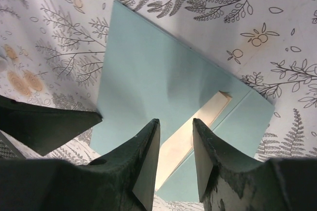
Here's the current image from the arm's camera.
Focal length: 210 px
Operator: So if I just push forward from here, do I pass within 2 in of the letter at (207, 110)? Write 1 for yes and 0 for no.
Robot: 1
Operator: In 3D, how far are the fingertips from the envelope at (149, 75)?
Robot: From the end effector fingertips to the envelope at (149, 75) it is 4.5 cm.
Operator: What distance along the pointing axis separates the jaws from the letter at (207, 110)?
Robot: The approach depth from the fingertips to the letter at (207, 110) is about 1.4 cm.
